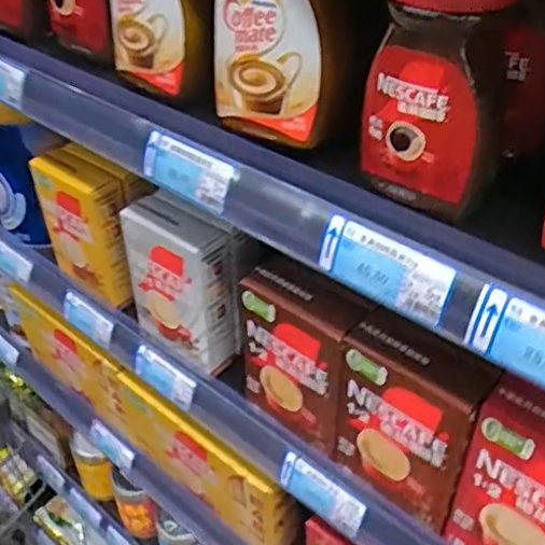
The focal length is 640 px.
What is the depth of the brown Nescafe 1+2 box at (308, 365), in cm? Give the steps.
Edges: (306, 267), (307, 442)
Physical size ≈ 14.2 cm
Size in pixels = √((307 - 306)² + (442 - 267)²) = 175 px
Distance from the camera = focal length × physical size / size in pixels = 640 × 14.2 / 175 = 51.9 cm
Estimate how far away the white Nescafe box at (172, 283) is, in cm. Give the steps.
Edges: (167, 200), (198, 367)
Physical size ≈ 16.0 cm
Size in pixels = √((198 - 167)² + (367 - 200)²) = 170 px
Distance from the camera = focal length × physical size / size in pixels = 640 × 16.0 / 170 = 60.2 cm
